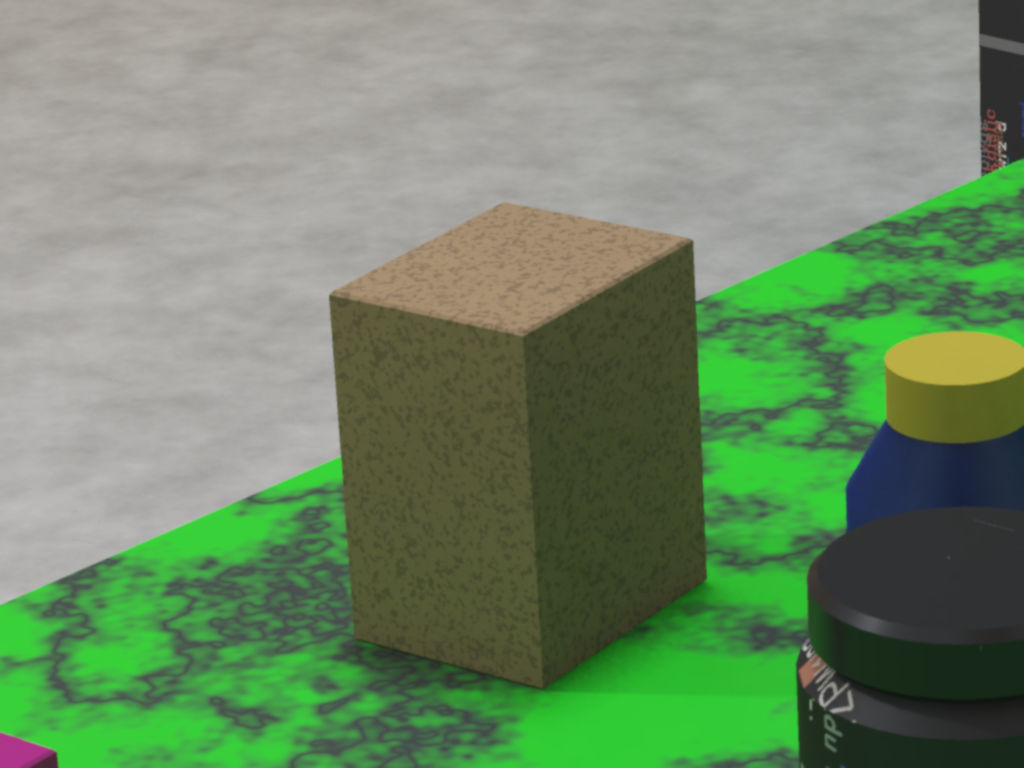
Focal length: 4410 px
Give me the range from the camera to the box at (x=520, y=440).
It's about 0.99 metres away.
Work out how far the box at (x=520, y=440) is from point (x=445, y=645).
The distance is about 0.06 metres.
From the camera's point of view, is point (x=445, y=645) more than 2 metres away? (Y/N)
N
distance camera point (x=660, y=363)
1.03 metres or so.
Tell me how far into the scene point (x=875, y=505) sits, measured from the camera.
Looks like 0.92 metres.
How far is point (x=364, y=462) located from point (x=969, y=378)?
Approximately 0.17 metres.
